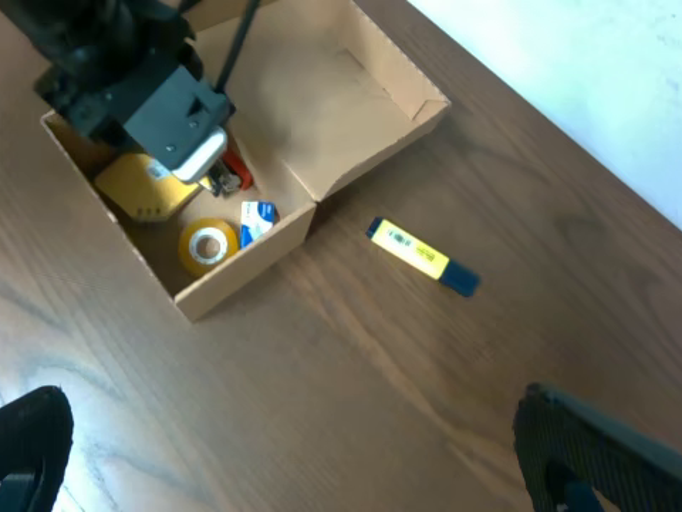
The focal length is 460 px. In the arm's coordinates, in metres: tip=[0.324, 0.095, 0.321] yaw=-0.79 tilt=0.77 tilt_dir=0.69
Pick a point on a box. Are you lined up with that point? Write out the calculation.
Box: at (334, 97)
Spot straight below the gripper: (257, 416)
Gap right in the image ≈ 0.058 m
Gap up in the image ≈ 0.265 m
Image right, in the arm's axes = (cos(yaw), sin(yaw)) = (cos(-0.79), sin(-0.79)) = (0.704, -0.710)
Image up, in the arm's axes = (-sin(yaw), cos(yaw)) = (0.710, 0.704)
Move = gap right · image right + gap up · image up = 0.058 · (0.704, -0.710) + 0.265 · (0.710, 0.704) = (0.229, 0.145) m
Goal = tip + move = (0.324, 0.095) + (0.229, 0.145) = (0.553, 0.240) m
Distance to move = √(0.229² + 0.145²) = 0.271 m
Lined up (within 0.02 m)? 0.271 ≥ 0.02, so no
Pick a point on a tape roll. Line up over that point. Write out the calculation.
Tape roll: at (208, 248)
Spot straight below the gripper: (257, 416)
Gap right in the image ≈ -0.051 m
Gap up in the image ≈ 0.150 m
Image right, in the arm's axes = (cos(yaw), sin(yaw)) = (cos(-0.79), sin(-0.79)) = (0.704, -0.710)
Image up, in the arm's axes = (-sin(yaw), cos(yaw)) = (0.710, 0.704)
Move = gap right · image right + gap up · image up = -0.051 · (0.704, -0.710) + 0.150 · (0.710, 0.704) = (0.071, 0.142) m
Goal = tip + move = (0.324, 0.095) + (0.071, 0.142) = (0.395, 0.237) m
Distance to move = √(0.071² + 0.142²) = 0.159 m
Lined up before moving (within 0.02 m)? 0.159 ≥ 0.02, so no
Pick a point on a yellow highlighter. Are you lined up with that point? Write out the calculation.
Yellow highlighter: at (391, 236)
Spot straight below the gripper: (257, 416)
Gap right in the image ≈ 0.126 m
Gap up in the image ≈ 0.167 m
Image right, in the arm's axes = (cos(yaw), sin(yaw)) = (cos(-0.79), sin(-0.79)) = (0.704, -0.710)
Image up, in the arm's axes = (-sin(yaw), cos(yaw)) = (0.710, 0.704)
Move = gap right · image right + gap up · image up = 0.126 · (0.704, -0.710) + 0.167 · (0.710, 0.704) = (0.207, 0.028) m
Goal = tip + move = (0.324, 0.095) + (0.207, 0.028) = (0.531, 0.123) m
Distance to move = √(0.207² + 0.028²) = 0.209 m
Lined up (within 0.02 m)? 0.209 ≥ 0.02, so no
